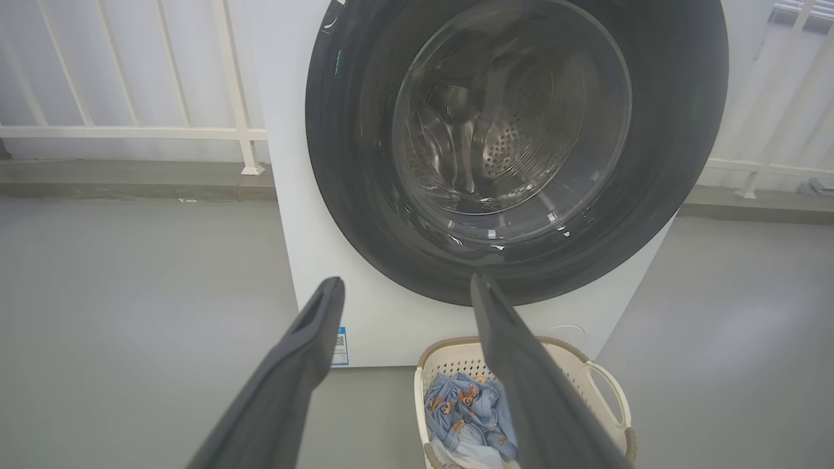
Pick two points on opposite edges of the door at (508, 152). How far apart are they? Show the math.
Real span ≈ 45.8 cm
Endpoints: (309, 152), (709, 152)
Span in the image = 709 - 309 = 400 px
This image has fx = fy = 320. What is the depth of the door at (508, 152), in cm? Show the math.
Distance from the camera = focal length × real span / span in the image = 320 × 45.8 / 400 = 36.6 cm
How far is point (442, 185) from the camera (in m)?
0.474
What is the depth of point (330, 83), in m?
0.319
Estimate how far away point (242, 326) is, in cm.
67.5
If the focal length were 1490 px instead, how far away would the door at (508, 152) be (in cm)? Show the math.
Distance from the camera = focal length × real span / span in the image = 1490 × 45.8 / 400 = 170.6 cm
